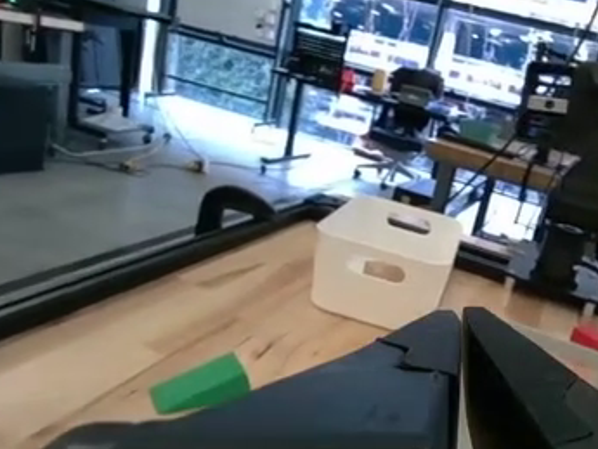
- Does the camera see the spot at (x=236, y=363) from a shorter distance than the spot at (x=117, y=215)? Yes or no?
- Yes.
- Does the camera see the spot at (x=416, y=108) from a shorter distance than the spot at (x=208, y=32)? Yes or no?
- Yes.
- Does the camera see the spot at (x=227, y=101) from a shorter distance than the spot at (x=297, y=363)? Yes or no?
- No.
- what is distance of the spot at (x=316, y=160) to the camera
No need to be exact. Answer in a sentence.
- It's 471 centimeters away.
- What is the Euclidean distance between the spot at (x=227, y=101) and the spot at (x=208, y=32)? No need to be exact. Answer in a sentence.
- The distance is about 60 centimeters.
